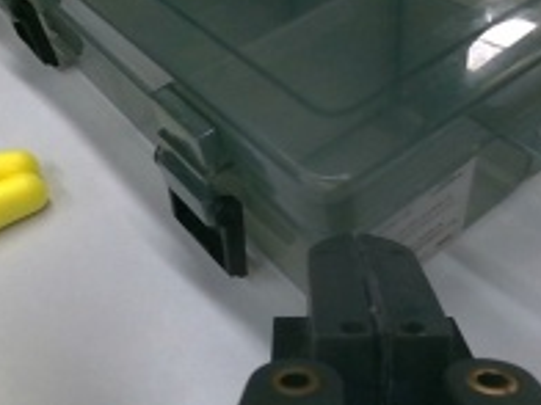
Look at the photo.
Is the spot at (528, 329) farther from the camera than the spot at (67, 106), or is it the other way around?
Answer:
The spot at (67, 106).
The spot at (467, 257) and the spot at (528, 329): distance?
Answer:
2.2cm.
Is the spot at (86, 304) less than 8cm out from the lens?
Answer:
No.
